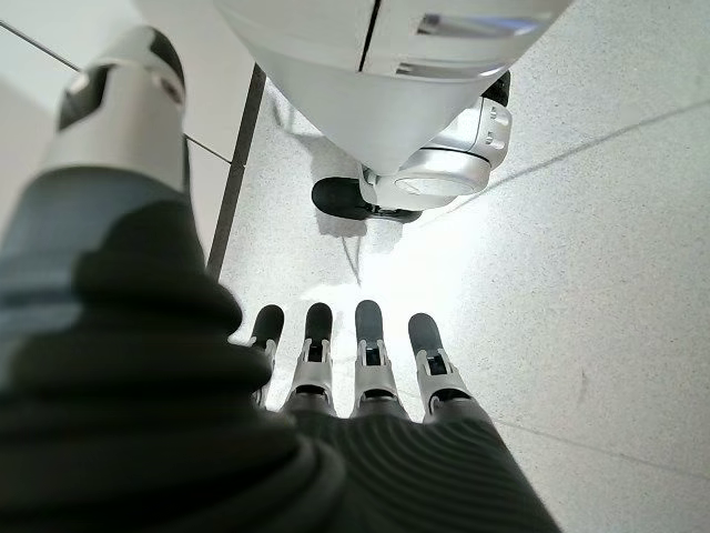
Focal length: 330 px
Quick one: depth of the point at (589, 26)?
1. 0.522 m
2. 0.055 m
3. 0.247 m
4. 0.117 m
1. 0.522 m
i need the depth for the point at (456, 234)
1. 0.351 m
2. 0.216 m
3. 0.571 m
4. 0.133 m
3. 0.571 m
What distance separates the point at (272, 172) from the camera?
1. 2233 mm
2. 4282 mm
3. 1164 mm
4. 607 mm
4. 607 mm
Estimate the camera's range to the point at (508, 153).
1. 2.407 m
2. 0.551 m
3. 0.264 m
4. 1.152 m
2. 0.551 m
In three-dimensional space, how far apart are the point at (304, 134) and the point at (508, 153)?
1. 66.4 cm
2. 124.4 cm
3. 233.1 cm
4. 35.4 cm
4. 35.4 cm
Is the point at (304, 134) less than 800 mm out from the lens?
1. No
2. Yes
2. Yes
